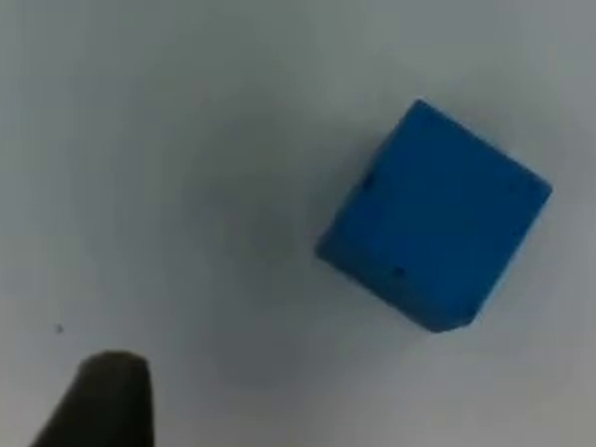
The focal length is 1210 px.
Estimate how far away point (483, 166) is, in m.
0.36
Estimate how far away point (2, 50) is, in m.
0.42
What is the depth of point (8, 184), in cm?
40.6
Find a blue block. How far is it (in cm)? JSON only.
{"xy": [431, 214], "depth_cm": 35.5}
